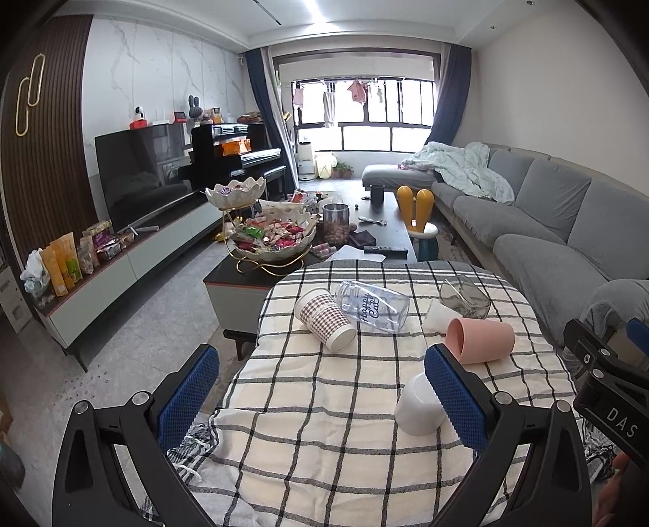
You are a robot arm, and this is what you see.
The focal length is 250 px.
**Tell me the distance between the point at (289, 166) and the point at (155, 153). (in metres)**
1.94 metres.

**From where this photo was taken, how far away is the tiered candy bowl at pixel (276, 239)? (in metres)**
0.77 metres.

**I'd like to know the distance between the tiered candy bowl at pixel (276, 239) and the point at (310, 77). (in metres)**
4.01 metres.

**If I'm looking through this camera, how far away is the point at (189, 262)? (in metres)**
1.81 metres.

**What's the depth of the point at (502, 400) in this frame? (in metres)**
0.06 metres.

